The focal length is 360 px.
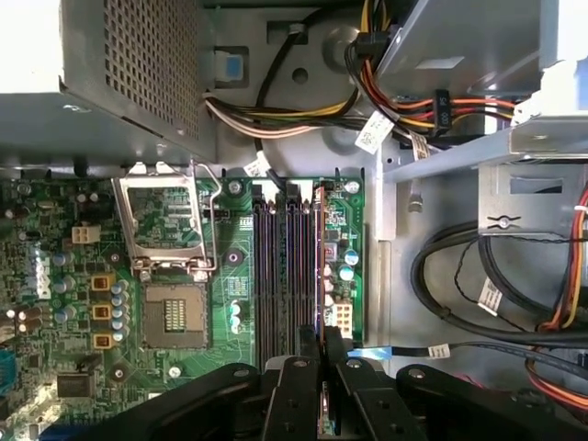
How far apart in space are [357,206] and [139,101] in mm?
141

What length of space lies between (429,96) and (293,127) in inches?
3.19

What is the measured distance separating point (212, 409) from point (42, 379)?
204 mm

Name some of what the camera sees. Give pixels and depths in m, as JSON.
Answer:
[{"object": "processor socket", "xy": [170, 317], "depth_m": 0.227}]

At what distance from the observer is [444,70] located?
171mm

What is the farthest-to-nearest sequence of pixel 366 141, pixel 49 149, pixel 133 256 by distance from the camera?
pixel 133 256
pixel 366 141
pixel 49 149

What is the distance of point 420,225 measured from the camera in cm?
23.7

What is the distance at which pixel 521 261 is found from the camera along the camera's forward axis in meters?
0.233

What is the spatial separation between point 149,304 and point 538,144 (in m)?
0.215

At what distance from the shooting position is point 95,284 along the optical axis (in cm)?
22.1

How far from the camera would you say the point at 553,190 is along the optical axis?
0.179 metres

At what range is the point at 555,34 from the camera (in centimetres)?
7.3

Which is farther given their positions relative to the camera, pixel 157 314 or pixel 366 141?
pixel 157 314

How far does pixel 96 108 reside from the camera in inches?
3.75

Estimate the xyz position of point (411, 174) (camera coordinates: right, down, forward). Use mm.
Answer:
(55, -24, 170)

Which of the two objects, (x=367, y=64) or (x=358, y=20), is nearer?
(x=367, y=64)

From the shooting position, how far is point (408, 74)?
176 mm

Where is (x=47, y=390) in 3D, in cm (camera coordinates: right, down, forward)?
(-16.0, 10.7, 23.2)
